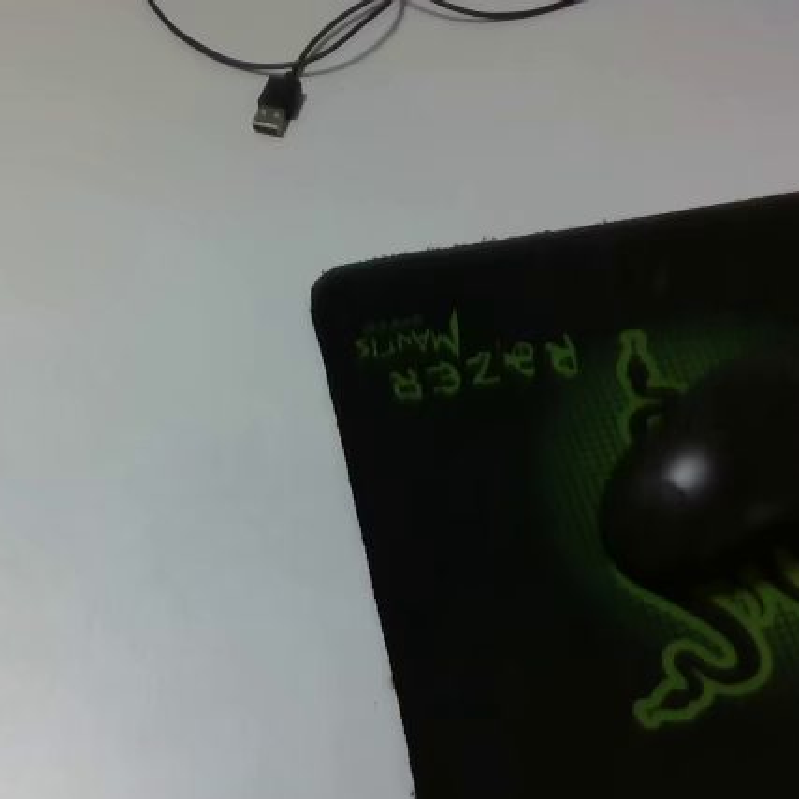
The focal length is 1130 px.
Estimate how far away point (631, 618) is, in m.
0.371
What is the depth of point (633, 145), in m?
0.484
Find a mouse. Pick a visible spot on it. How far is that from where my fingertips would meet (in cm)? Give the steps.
Where the fingertips would meet: at (356, 731), depth ~ 12.4 cm
Mouse: at (777, 448), depth ~ 36.2 cm
Ahead = object depth - fingertip depth = 36.2 - 12.4 = 23.8 cm
Right of the fingertips ~ 14.0 cm
Down from the fingertips ~ -3.2 cm
Distance = sqrt(ahead**2 + right**2 + down**2) = sqrt(23.8**2 + 14.0**2 + (-3.2)**2) = 27.8 cm
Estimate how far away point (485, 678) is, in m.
0.362
